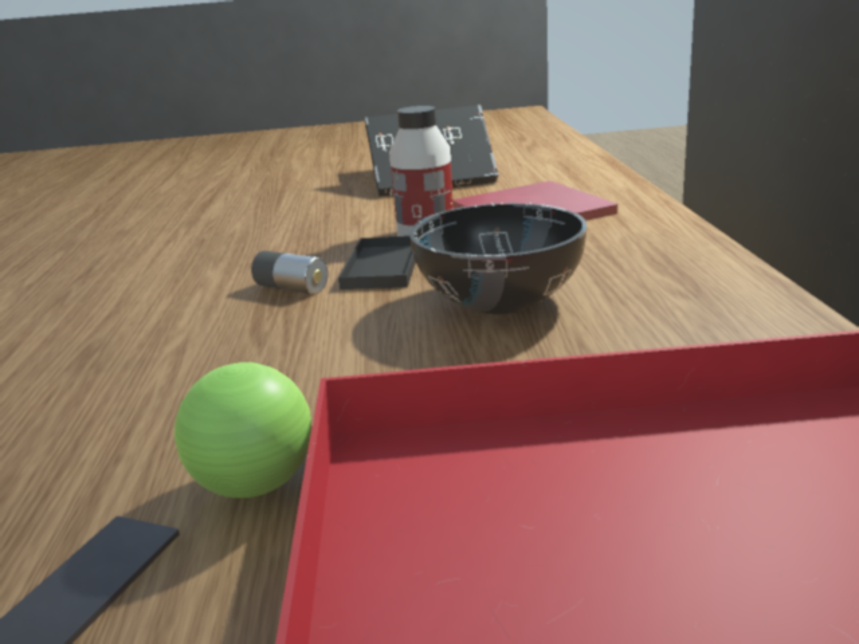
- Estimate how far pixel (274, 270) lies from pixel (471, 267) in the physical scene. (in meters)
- 0.166 m
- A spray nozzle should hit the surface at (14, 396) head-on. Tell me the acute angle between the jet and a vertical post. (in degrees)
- 0 deg
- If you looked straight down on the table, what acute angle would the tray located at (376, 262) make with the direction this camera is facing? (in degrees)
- 7 deg
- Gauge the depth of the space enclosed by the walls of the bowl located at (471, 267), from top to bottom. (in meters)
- 0.045 m
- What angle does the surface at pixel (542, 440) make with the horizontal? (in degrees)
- 0 deg
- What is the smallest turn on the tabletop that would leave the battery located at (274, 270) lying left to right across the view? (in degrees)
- 31 deg
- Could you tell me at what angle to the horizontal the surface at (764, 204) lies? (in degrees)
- 90 deg
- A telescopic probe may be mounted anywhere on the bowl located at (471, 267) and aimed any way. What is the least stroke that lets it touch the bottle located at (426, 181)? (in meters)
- 0.084 m
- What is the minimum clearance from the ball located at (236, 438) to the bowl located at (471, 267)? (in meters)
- 0.144 m
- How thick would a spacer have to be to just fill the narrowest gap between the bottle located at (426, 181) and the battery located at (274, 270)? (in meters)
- 0.104 m
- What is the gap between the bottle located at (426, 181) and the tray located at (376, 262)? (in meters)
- 0.006 m
